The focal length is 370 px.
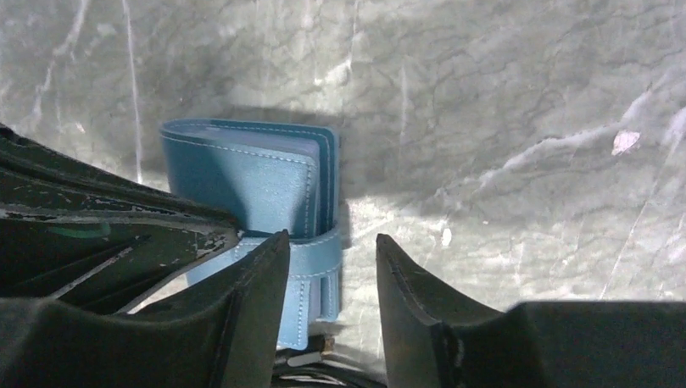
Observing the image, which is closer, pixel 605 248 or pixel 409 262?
pixel 409 262

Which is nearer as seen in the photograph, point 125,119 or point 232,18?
point 232,18

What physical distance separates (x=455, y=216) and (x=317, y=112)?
0.074 meters

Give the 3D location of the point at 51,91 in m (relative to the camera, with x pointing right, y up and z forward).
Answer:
(-0.145, 0.051, 0.181)

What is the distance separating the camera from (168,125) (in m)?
0.159

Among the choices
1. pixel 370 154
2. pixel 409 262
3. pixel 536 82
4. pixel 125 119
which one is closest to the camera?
pixel 409 262

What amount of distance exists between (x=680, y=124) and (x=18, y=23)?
0.905ft

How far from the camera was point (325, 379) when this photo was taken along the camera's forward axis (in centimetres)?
20.5

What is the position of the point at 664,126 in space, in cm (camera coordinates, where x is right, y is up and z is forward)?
(11.2, 2.4, 12.7)

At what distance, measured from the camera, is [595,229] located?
5.77 inches

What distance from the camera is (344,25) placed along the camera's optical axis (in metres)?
0.138

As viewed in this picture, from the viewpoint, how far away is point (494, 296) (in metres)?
0.170

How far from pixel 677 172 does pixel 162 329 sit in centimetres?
16.9

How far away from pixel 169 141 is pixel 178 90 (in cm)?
2.6

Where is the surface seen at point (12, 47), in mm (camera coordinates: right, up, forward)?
(-159, 70, 176)

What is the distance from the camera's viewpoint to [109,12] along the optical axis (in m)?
0.157

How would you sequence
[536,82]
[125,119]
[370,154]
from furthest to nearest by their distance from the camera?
[125,119]
[370,154]
[536,82]

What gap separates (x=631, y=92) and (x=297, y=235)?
134mm

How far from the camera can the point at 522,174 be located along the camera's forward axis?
0.144m

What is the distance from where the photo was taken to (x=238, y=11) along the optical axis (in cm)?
14.4

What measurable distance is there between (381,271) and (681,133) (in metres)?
0.115

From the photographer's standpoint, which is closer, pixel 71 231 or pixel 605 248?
pixel 71 231

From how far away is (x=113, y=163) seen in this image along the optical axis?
19.0 centimetres
